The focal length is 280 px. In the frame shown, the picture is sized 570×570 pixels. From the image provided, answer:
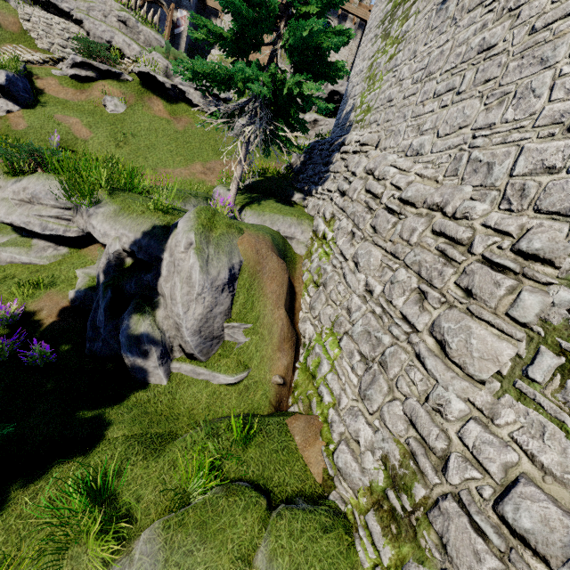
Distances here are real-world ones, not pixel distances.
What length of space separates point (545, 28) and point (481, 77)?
95 centimetres

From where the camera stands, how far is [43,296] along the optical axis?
6703mm

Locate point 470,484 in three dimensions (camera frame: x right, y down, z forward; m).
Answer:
(1.85, 1.99, 2.84)

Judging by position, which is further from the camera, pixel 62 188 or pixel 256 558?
pixel 62 188

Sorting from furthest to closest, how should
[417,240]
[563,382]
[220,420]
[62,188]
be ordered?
[62,188] → [220,420] → [417,240] → [563,382]

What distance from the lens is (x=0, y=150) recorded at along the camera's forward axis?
326 inches

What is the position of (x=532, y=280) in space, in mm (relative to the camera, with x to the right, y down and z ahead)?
(2649, -43, 3055)

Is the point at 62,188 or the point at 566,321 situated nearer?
the point at 566,321

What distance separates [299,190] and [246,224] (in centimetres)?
521

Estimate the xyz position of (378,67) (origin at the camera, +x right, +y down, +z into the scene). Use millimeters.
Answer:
(3158, -7318, 9578)

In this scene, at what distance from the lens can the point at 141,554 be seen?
11.3 feet

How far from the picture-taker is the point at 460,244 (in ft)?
13.0

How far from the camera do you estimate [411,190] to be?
5188 millimetres

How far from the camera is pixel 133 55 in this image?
67.1 feet

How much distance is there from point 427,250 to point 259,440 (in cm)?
412

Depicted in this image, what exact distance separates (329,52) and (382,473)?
9456 mm

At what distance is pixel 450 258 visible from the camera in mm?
4020

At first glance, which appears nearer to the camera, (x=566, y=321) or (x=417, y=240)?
(x=566, y=321)

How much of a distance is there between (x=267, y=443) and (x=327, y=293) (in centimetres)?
333

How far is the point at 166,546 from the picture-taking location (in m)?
3.49

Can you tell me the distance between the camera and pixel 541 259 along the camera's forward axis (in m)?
3.00

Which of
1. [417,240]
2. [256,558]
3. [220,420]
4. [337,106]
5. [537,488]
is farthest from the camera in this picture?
[337,106]

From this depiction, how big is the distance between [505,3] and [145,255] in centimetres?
773
